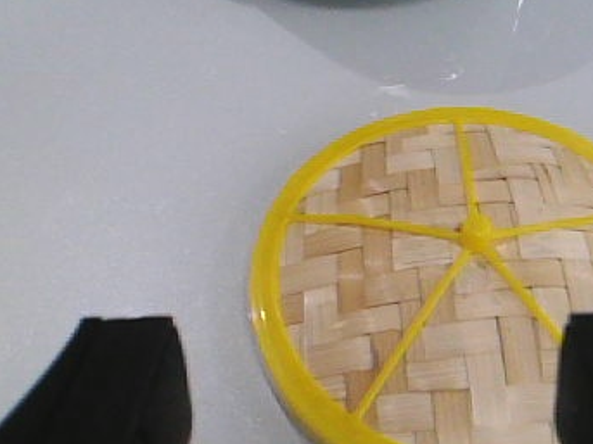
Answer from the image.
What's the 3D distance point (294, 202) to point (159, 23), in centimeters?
19.9 cm
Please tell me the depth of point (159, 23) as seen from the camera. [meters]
0.573 m
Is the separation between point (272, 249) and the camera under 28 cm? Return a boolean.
false
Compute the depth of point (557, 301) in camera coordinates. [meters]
0.388 m
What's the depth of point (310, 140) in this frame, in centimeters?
50.2 cm
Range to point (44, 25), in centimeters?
57.7 cm
